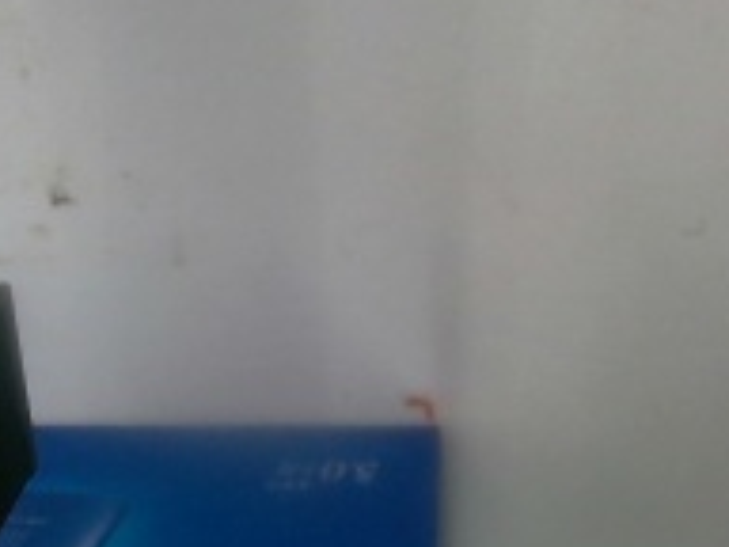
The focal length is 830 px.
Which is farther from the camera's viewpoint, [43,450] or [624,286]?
[43,450]

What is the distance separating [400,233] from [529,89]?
5.7 cm

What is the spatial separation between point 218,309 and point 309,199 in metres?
0.05

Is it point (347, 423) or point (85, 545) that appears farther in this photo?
point (347, 423)

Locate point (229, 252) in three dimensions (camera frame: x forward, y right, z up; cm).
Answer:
(26.4, -4.3, 0.7)

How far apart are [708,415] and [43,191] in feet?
0.74

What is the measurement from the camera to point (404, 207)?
253 mm

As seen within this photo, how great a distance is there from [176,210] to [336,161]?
5.4cm

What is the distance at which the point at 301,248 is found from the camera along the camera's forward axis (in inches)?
10.29

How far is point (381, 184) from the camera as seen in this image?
25.1 centimetres

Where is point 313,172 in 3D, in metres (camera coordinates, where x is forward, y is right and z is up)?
(0.252, -0.016, 0.031)

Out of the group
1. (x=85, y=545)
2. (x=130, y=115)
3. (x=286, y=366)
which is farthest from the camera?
(x=286, y=366)

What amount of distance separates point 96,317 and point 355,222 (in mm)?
95

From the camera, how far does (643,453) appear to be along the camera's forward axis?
275 millimetres

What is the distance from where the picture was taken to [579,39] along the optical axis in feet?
0.76

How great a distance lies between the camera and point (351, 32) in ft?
0.78

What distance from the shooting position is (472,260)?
258 millimetres

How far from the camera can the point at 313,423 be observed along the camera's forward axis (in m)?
0.28

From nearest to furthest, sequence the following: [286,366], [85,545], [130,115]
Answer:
1. [85,545]
2. [130,115]
3. [286,366]

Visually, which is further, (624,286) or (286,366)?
(286,366)

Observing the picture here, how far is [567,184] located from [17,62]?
17.0cm

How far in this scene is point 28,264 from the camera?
0.27 meters

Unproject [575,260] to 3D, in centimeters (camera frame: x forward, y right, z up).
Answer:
(25.4, 6.4, 0.4)
